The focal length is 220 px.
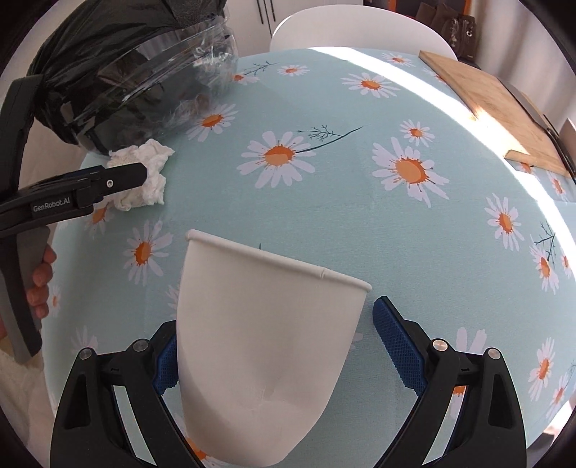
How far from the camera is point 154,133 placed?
175 millimetres

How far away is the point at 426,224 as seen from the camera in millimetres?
127

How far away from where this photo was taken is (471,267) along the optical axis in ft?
0.366

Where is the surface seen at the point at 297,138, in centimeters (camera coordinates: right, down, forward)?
(0.9, -8.3, 16.8)

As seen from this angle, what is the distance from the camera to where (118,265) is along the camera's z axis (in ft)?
0.479

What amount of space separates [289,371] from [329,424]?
2.26 inches

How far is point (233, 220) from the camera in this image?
146 millimetres

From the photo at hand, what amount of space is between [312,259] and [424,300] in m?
0.074

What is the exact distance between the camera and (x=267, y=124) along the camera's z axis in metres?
0.180

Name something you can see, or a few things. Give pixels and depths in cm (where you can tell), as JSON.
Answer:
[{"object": "bin", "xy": [126, 72]}, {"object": "tissue", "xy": [151, 178], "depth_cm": 14.9}, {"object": "wooden cutting board", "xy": [489, 107]}, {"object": "white chair", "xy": [360, 32]}, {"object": "white paper cup", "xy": [266, 345], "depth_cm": 7.7}]

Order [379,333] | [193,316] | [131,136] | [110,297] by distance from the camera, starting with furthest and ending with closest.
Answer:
[131,136], [110,297], [379,333], [193,316]

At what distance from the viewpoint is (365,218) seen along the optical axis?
135 millimetres

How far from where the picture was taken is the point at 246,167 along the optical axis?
16.3cm

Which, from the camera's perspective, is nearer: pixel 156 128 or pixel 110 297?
pixel 110 297

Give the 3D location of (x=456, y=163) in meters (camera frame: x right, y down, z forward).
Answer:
(0.148, -0.066, 0.143)

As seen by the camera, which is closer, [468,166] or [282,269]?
[282,269]

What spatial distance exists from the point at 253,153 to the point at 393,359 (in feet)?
0.556

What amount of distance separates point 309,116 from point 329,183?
8.0cm
